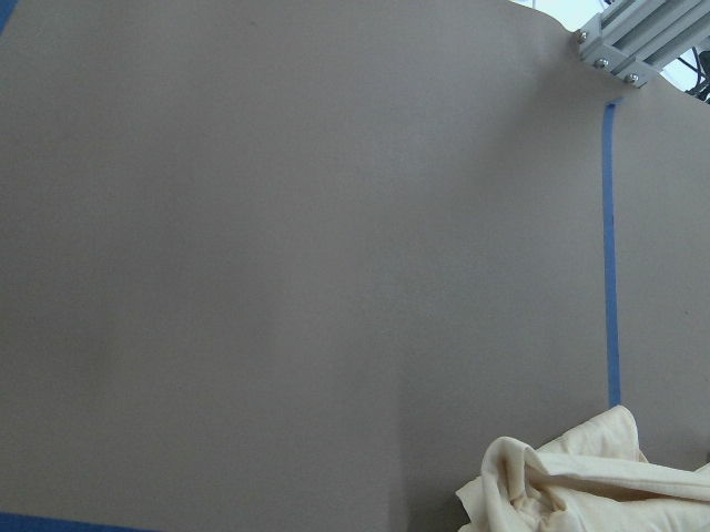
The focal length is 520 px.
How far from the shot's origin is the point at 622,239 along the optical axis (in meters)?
0.378

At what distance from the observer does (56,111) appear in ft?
0.835

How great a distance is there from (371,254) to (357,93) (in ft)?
0.350

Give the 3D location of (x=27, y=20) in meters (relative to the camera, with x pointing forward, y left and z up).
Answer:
(0.262, 0.168, 0.127)

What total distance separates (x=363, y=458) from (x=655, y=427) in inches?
8.27

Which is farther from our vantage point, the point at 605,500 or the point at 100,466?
the point at 605,500

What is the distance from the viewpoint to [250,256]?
27.0 centimetres

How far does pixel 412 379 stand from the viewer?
0.284 m

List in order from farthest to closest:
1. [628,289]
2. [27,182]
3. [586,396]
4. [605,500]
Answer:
[628,289]
[586,396]
[605,500]
[27,182]

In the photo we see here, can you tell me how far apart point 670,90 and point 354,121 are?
318 mm

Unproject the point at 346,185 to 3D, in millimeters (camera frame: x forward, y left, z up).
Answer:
(304, 5, 49)

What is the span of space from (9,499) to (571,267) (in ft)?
1.098

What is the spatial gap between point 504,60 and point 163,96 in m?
0.248

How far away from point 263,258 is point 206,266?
29mm

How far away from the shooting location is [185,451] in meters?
0.232

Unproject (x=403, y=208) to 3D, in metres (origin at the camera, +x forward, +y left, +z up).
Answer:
(0.314, -0.029, 0.037)

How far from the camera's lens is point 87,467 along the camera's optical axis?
0.712 feet

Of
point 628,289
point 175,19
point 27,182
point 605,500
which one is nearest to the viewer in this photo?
point 27,182

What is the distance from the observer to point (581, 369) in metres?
0.330

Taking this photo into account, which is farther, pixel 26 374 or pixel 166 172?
pixel 166 172

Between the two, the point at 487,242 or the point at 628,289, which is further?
the point at 628,289

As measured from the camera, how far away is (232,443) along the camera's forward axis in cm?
24.0

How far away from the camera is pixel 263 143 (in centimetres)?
29.2
